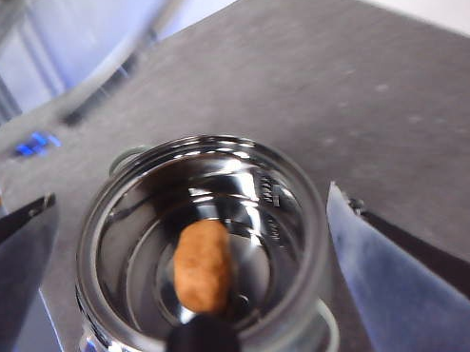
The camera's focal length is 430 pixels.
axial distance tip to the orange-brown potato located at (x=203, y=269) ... 21.1 cm
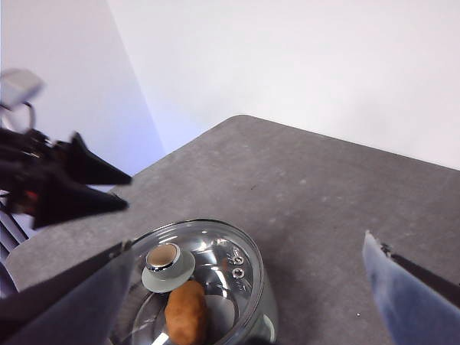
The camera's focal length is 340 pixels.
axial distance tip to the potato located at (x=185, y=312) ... 25.3 cm
